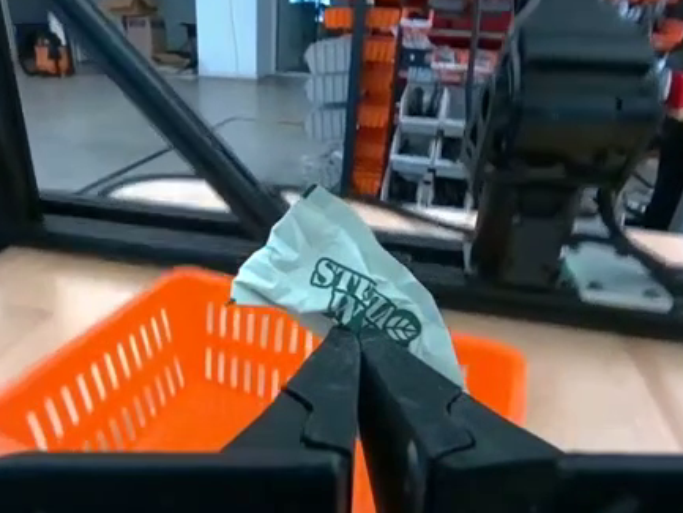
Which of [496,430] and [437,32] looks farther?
[437,32]

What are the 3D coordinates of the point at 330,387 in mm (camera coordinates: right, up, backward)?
(-2, -20, -76)

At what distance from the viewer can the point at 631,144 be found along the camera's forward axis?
26.4 cm

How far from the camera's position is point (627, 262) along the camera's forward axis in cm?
33.7

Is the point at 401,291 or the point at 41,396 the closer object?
the point at 401,291

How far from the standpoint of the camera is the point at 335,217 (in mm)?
131

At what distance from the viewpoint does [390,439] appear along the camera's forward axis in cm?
7.8

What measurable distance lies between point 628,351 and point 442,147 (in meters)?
1.616

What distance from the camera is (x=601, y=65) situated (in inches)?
9.99

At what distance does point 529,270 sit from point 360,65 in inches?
77.26

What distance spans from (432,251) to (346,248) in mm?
233

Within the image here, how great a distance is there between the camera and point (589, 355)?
0.291 metres

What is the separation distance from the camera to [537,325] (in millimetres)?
315

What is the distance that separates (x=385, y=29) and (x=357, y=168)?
1.895 ft

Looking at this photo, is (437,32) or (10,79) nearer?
(10,79)

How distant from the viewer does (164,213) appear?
37.9 cm

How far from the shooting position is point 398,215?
1.497ft

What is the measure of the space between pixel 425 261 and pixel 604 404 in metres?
0.138

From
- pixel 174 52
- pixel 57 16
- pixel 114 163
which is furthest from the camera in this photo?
pixel 174 52

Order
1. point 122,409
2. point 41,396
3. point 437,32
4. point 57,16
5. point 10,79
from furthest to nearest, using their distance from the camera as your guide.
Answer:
1. point 437,32
2. point 10,79
3. point 57,16
4. point 122,409
5. point 41,396

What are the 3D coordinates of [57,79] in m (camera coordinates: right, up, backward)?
(-2.964, 1.844, -5.129)

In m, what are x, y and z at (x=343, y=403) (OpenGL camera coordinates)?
(0.000, -0.021, -0.072)

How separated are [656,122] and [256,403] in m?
0.230
